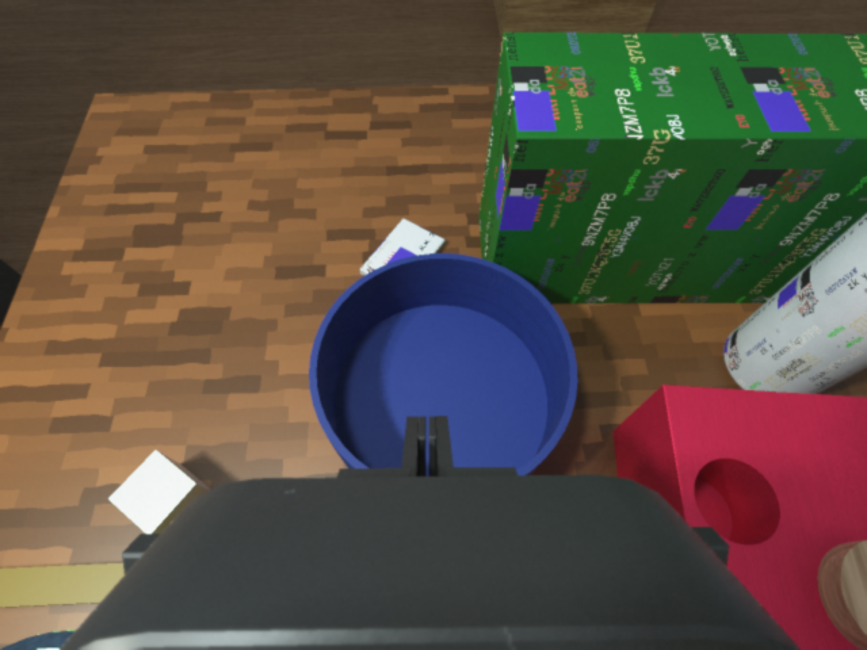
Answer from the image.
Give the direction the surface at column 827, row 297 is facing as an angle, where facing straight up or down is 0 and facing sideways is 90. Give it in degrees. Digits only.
90
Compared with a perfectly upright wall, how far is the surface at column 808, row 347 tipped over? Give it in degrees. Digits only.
0
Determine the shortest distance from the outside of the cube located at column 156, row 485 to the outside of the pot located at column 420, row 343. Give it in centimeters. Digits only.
6.5
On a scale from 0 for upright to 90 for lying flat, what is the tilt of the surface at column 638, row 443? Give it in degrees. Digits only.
0
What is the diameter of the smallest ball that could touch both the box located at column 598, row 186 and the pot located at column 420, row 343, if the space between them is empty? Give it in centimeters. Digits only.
0.4
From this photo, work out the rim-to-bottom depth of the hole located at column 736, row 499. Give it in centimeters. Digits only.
3.6
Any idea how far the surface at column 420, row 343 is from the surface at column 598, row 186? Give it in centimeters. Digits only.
13.4
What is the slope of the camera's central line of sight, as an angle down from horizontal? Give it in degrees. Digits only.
61
